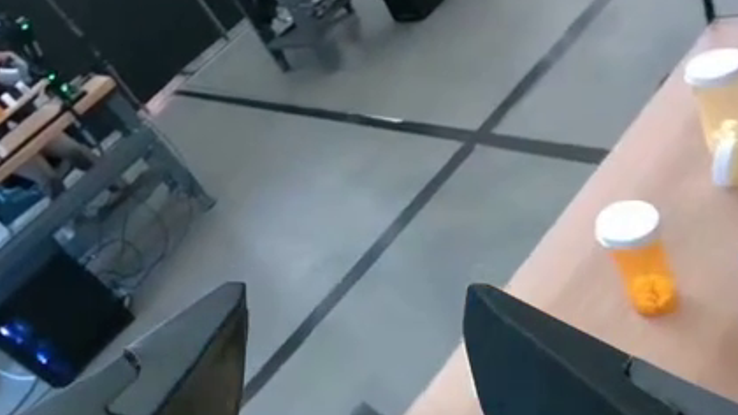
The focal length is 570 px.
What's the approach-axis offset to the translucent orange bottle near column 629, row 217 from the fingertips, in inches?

Something like 6.0 in.

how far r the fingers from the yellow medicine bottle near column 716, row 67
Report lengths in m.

Distance is 0.299 m.

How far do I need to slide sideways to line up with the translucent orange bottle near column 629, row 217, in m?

Should be 0.137 m right.

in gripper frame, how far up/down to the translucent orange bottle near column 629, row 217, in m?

Go 0.037 m down.

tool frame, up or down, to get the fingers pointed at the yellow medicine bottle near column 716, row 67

The gripper should go up.

